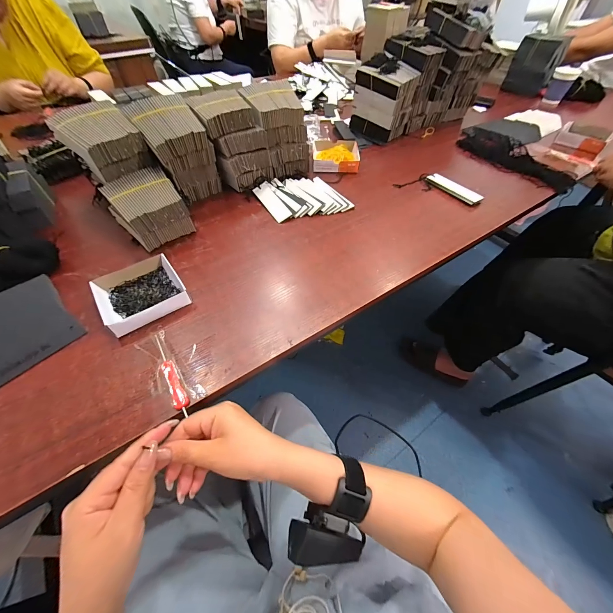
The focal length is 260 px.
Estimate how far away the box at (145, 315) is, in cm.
38.1
